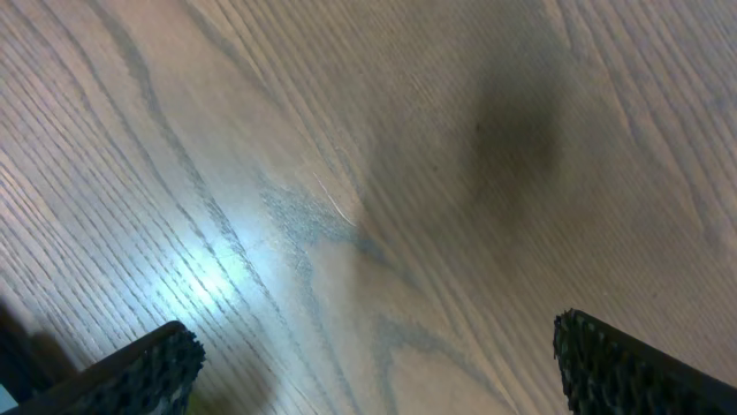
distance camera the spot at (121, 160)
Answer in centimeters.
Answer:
22.6
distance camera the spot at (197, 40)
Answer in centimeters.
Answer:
23.3
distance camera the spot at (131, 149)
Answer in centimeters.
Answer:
22.7
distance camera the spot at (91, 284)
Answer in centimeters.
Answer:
22.2
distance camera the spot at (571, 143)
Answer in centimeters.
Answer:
25.5
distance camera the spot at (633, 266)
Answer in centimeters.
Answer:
25.6
